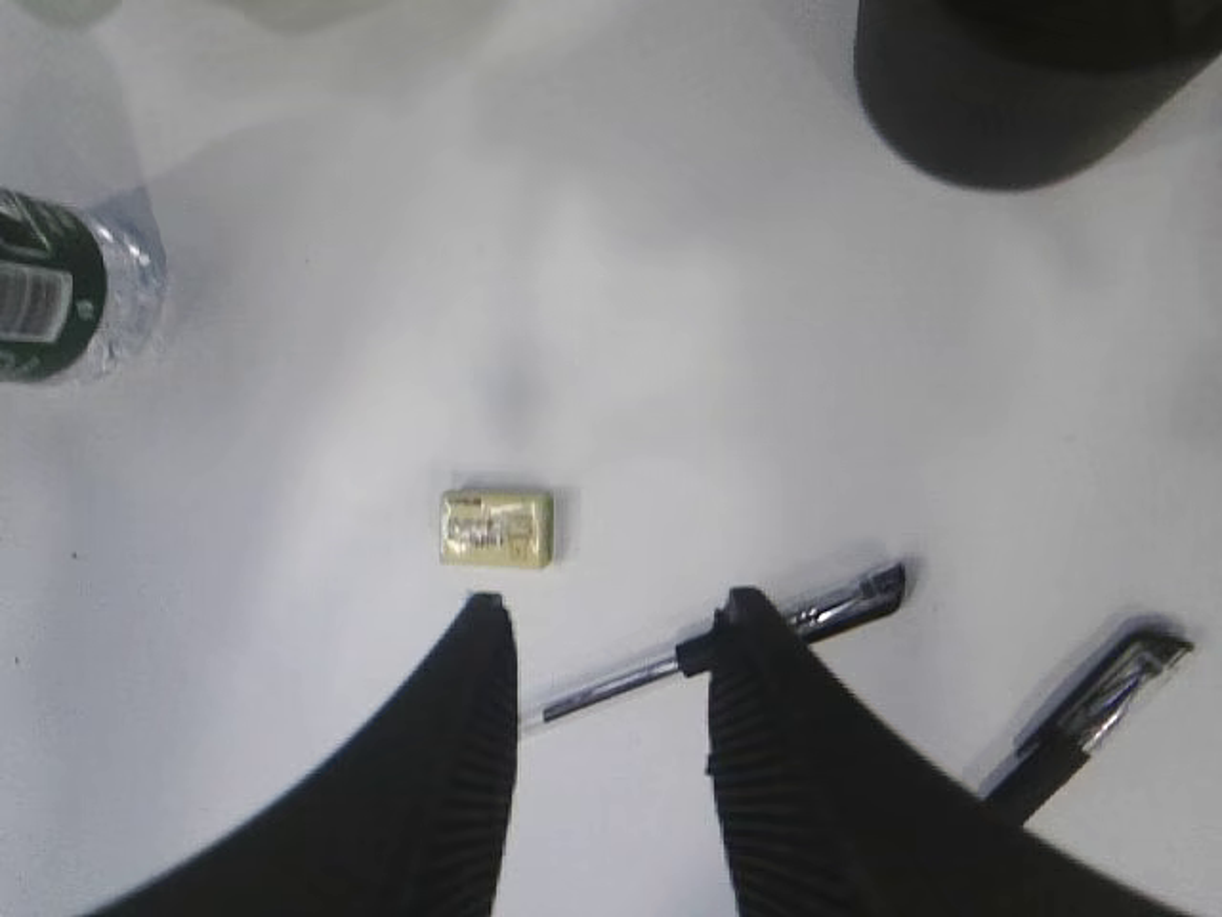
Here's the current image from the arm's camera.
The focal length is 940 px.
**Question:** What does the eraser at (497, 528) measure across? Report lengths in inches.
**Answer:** 1.0 in

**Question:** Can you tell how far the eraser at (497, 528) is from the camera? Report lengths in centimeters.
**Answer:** 28.7 cm

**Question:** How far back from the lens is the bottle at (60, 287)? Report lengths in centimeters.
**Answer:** 25.9 cm

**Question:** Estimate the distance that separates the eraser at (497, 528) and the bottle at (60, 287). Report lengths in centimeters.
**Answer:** 13.8 cm

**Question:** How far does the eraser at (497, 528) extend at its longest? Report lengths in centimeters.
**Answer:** 3.7 cm

